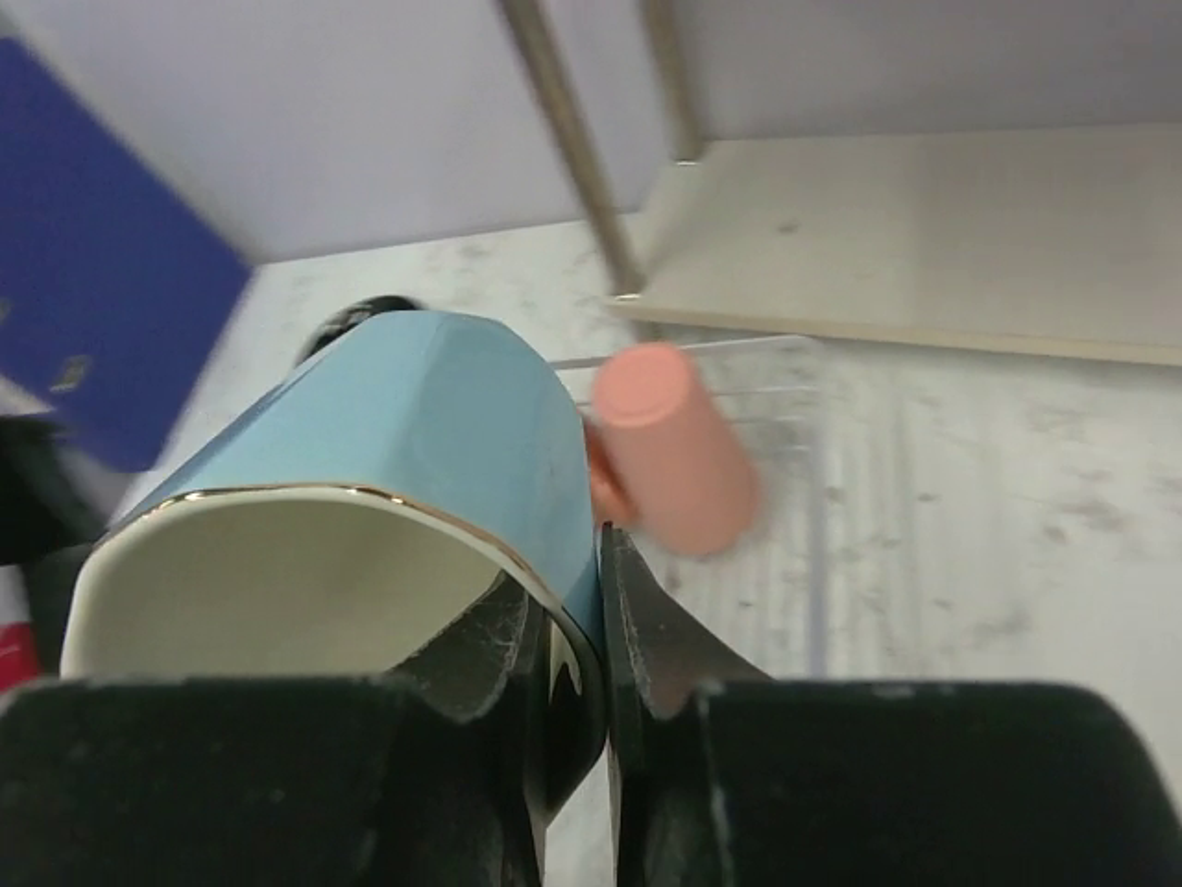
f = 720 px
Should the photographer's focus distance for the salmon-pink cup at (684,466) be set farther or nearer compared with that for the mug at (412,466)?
farther
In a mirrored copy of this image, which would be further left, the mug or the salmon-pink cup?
the salmon-pink cup
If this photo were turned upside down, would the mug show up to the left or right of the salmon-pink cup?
right
